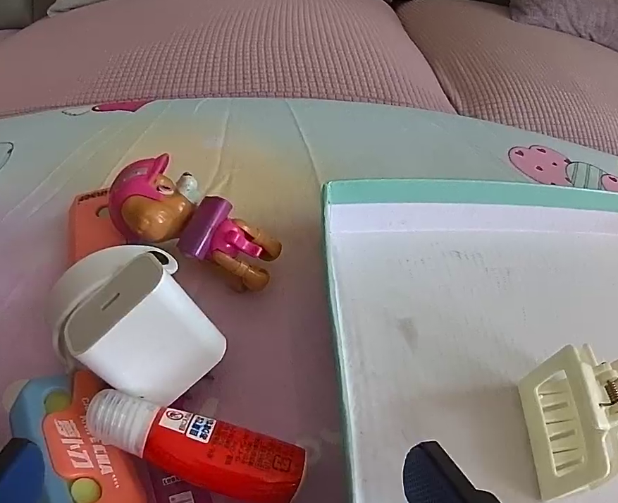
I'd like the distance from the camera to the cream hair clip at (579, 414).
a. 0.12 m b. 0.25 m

a. 0.12 m

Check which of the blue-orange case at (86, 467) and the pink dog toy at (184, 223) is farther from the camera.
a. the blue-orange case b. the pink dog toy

b. the pink dog toy

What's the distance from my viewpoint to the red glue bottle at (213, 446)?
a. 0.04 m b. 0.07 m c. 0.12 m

c. 0.12 m

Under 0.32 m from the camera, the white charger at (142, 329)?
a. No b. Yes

b. Yes

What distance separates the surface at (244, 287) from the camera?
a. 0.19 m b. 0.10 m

a. 0.19 m

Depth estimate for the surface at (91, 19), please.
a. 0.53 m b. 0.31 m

a. 0.53 m

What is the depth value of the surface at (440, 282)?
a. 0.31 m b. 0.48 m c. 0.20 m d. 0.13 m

c. 0.20 m

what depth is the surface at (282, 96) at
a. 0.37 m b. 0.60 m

a. 0.37 m

